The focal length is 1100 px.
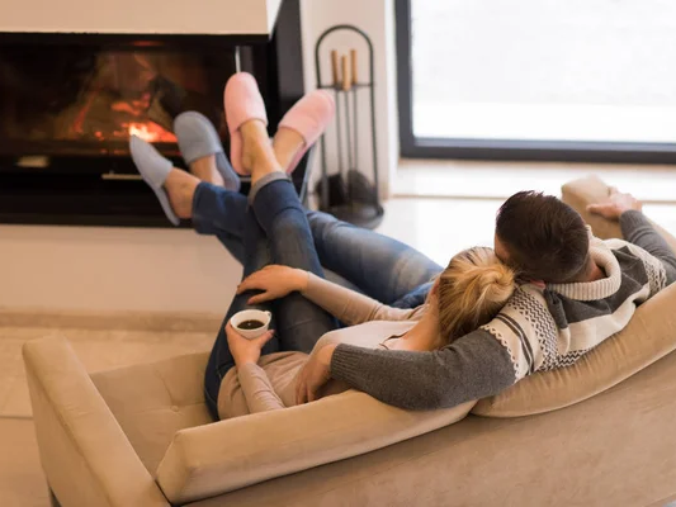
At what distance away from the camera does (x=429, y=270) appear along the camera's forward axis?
253 cm

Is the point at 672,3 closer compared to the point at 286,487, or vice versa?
the point at 286,487

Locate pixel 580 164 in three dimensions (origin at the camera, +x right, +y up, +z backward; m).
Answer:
(0.90, 0.33, -4.06)

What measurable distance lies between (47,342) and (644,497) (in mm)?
1198

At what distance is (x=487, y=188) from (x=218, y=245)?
3.92 ft

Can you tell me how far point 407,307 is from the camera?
2.43 meters

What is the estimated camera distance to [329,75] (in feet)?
12.0

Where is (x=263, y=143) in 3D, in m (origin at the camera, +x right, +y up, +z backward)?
(-0.19, 0.28, -2.77)

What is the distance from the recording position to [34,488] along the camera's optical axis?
265 centimetres

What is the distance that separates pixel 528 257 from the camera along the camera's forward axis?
72.8 inches

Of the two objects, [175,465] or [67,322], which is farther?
[67,322]

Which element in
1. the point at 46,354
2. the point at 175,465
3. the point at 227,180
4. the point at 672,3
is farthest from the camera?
the point at 672,3

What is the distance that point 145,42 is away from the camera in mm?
2982

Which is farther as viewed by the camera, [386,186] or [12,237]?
[386,186]

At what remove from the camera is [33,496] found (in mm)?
2625

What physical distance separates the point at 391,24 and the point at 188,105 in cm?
84

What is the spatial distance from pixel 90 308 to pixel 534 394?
178cm

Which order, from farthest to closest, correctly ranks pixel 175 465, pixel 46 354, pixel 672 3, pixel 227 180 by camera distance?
pixel 672 3, pixel 227 180, pixel 46 354, pixel 175 465

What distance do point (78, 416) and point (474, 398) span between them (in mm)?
712

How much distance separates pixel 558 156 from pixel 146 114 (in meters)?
1.57

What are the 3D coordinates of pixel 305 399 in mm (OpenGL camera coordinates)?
(-61, -271, -2023)

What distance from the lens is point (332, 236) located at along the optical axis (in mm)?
2670

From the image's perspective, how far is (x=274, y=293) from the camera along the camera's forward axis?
7.83 feet
